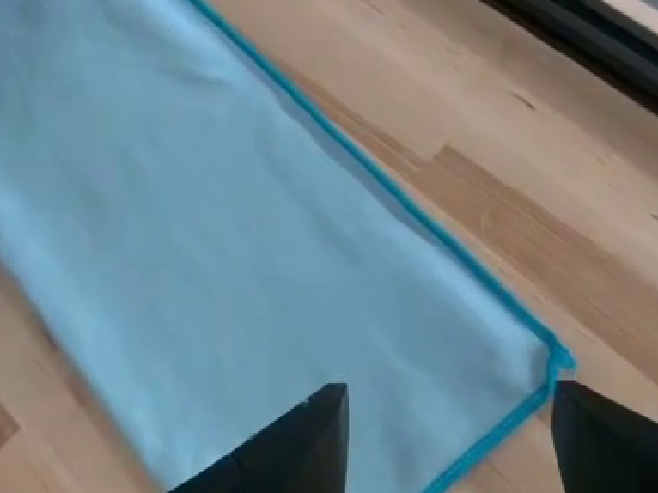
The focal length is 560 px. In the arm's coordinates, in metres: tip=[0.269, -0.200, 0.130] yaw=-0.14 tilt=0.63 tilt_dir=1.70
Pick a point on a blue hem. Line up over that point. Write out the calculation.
Blue hem: at (559, 361)
Spot straight below the gripper: (486, 432)
Gap right in the image ≈ 0.032 m
Gap up in the image ≈ 0.030 m
Image right, in the arm's axes = (cos(yaw), sin(yaw)) = (cos(-0.14), sin(-0.14)) = (0.990, -0.140)
Image up, in the arm's axes = (-sin(yaw), cos(yaw)) = (0.140, 0.990)
Move = gap right * image right + gap up * image up = 0.032 * (0.990, -0.140) + 0.030 * (0.140, 0.990) = (0.036, 0.025) m
Target = tip + move = (0.269, -0.200) + (0.036, 0.025) = (0.305, -0.175) m
Distance to move = sqrt(0.036^2 + 0.025^2) = 0.044 m
Lined up to begin with (within 0.02 m)? 0.044 >= 0.02, so no
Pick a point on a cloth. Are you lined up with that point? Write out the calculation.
Cloth: at (239, 273)
Spot straight below the gripper: (486, 432)
Gap right in the image ≈ -0.120 m
Gap up in the image ≈ 0.078 m
Image right, in the arm's axes = (cos(yaw), sin(yaw)) = (cos(-0.14), sin(-0.14)) = (0.990, -0.140)
Image up, in the arm's axes = (-sin(yaw), cos(yaw)) = (0.140, 0.990)
Move = gap right * image right + gap up * image up = -0.120 * (0.990, -0.140) + 0.078 * (0.140, 0.990) = (-0.108, 0.094) m
Target = tip + move = (0.269, -0.200) + (-0.108, 0.094) = (0.161, -0.106) m
Distance to move = sqrt((-0.108)^2 + 0.094^2) = 0.143 m
Lined up (within 0.02 m)? 0.143 >= 0.02, so no
